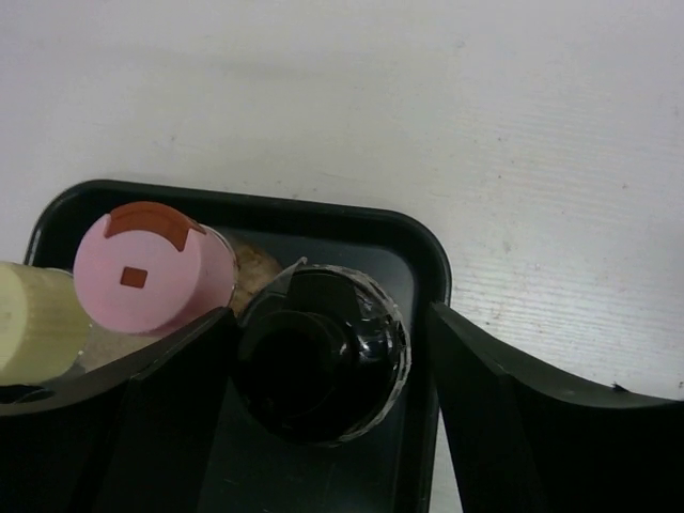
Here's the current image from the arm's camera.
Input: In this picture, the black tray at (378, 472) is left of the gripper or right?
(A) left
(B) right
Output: B
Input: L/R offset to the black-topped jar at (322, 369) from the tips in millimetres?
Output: Left by 1 mm.
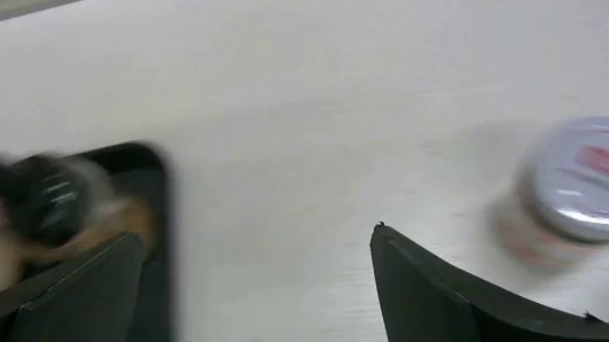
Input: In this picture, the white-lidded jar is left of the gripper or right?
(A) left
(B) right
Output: B
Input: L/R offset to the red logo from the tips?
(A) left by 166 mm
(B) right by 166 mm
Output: B
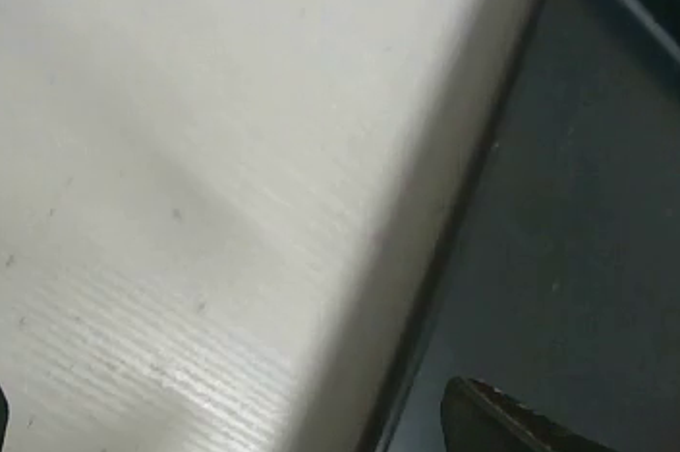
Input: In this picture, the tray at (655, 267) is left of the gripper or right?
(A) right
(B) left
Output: A
